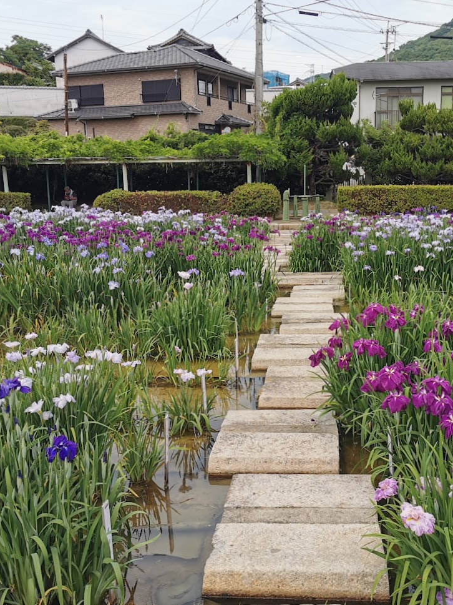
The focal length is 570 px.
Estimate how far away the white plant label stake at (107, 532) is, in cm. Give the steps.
Endpoints: (106, 499), (111, 559)
True size ≈ 19.2 cm
Apparent size = √((111 − 106)² + (559 − 499)²) = 60 px
Depth = focal length × true size ÷ apparent size = 570 × 19.2 ÷ 60 = 182.4 cm
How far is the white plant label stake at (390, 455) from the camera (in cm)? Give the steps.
Endpoints: (388, 428), (392, 477)
True size ≈ 20.0 cm
Apparent size = √((392 − 388)² + (477 − 428)²) = 49 px
Depth = focal length × true size ÷ apparent size = 570 × 20.0 ÷ 49 = 232.7 cm
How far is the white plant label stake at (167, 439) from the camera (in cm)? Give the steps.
Endpoints: (166, 412), (166, 465)
True size ≈ 24.8 cm
Apparent size = 465 − 412 = 53 px
Depth = focal length × true size ÷ apparent size = 570 × 24.8 ÷ 53 = 266.7 cm
